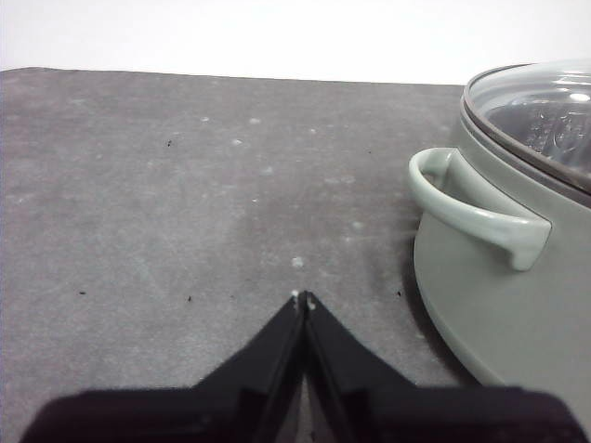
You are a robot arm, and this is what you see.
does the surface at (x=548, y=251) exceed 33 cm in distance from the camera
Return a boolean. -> False
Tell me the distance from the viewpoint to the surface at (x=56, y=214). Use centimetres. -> 37.2
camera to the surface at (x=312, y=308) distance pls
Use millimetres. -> 117
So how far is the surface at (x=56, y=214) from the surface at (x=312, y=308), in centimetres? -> 33.3
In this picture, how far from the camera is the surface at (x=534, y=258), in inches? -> 6.8
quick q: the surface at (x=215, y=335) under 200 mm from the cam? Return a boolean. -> False
